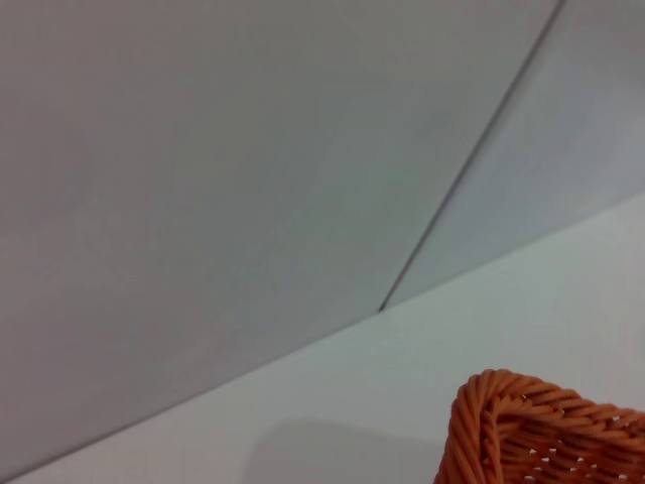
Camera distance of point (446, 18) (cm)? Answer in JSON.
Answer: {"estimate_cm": 21.6}
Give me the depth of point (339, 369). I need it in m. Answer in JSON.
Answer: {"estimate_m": 0.377}
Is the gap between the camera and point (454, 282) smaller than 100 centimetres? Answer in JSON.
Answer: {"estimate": true}
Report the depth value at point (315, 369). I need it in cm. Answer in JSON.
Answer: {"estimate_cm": 37.2}
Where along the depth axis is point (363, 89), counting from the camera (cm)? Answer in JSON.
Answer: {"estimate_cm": 21.9}
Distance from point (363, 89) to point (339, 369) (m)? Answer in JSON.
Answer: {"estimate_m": 0.206}
